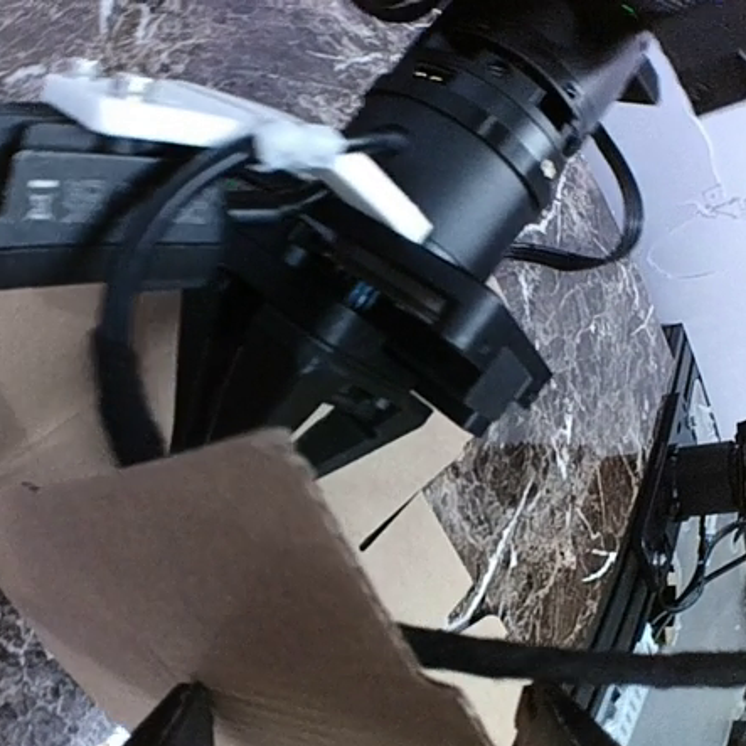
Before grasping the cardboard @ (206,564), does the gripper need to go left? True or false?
true
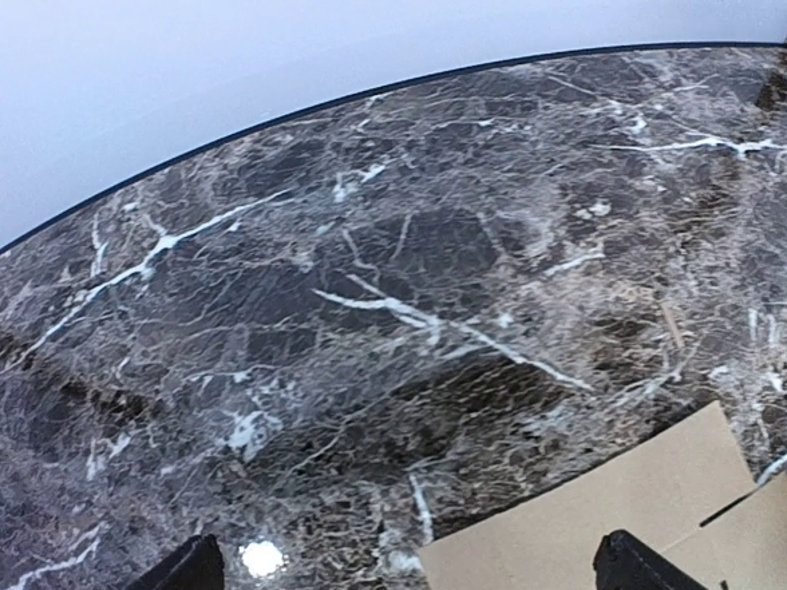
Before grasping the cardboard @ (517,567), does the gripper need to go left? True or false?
false
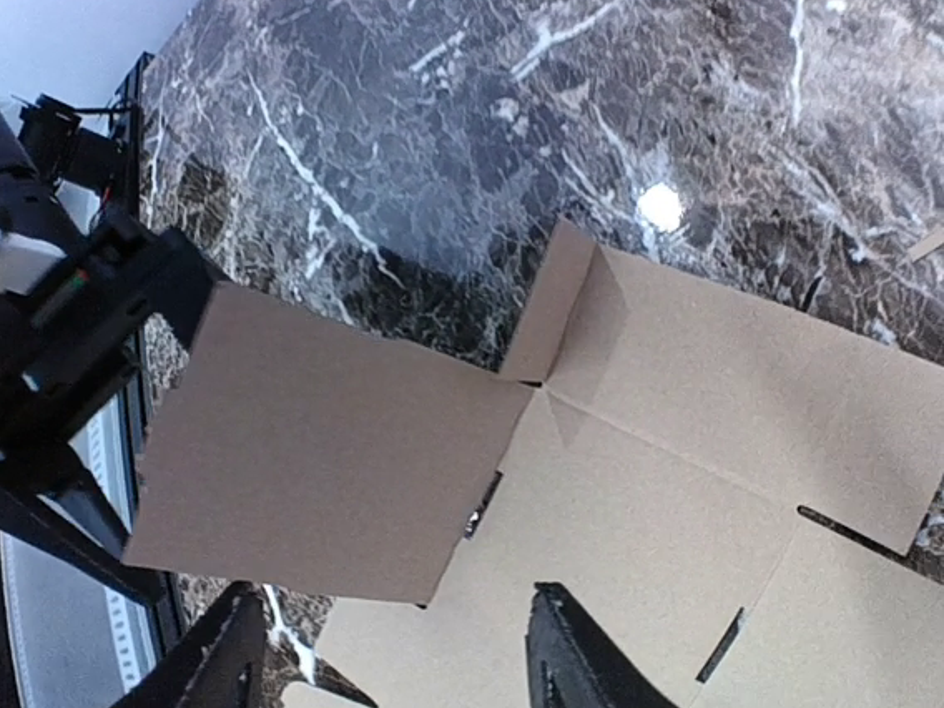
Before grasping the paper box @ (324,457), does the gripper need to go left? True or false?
true
